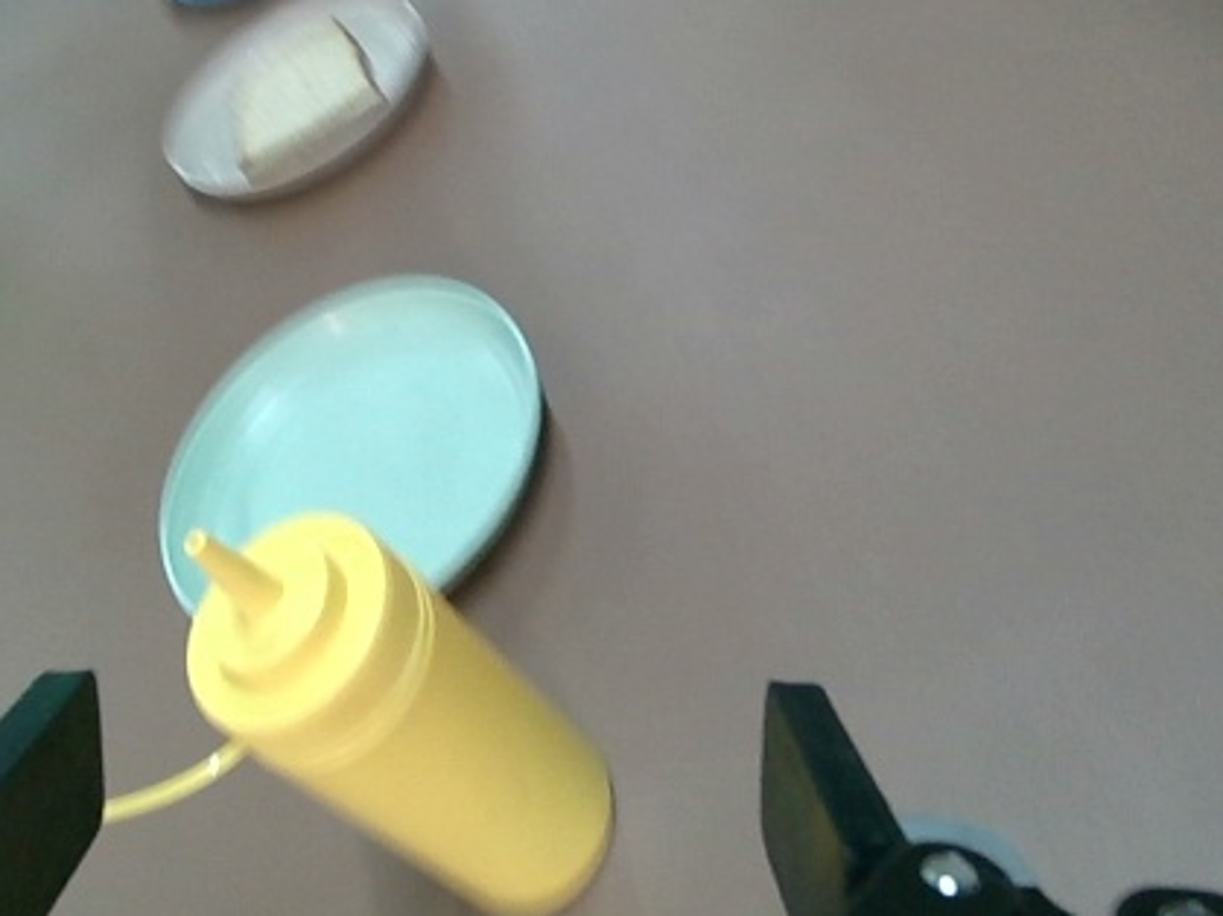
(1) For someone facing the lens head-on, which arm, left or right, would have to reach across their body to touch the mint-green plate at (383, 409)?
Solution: left
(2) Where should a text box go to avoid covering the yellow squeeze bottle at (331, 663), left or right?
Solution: right
